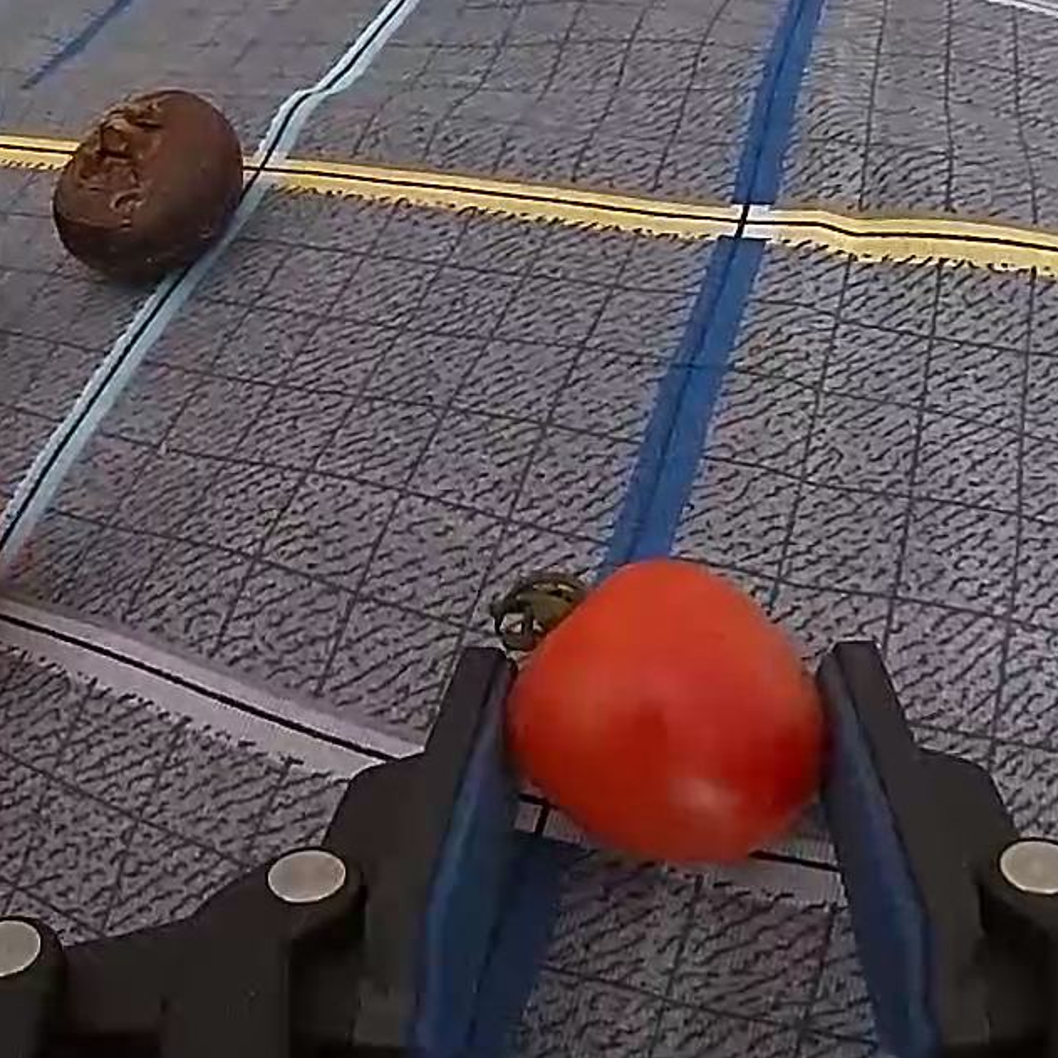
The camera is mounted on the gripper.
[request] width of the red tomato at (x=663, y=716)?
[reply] 32 millimeters or so.
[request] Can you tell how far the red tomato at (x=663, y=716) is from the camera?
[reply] About 99 millimeters from the camera.
